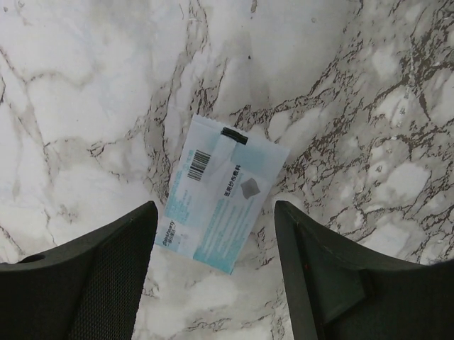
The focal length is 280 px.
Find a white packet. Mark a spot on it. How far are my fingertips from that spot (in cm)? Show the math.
Where the fingertips would meet: pixel (216, 208), depth ≈ 14.9 cm
White packet: pixel (229, 168), depth ≈ 17.0 cm
Ahead = object depth - fingertip depth = 17.0 - 14.9 = 2.1 cm
Right of the fingertips ≈ 0.7 cm
Down from the fingertips ≈ -2.2 cm
Straight-line distance = sqrt(ahead^2 + right^2 + down^2) = sqrt(2.1^2 + 0.7^2 + (-2.2)^2) = 3.1 cm
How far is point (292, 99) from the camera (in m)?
0.153
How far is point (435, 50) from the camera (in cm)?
13.5
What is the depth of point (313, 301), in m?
0.085
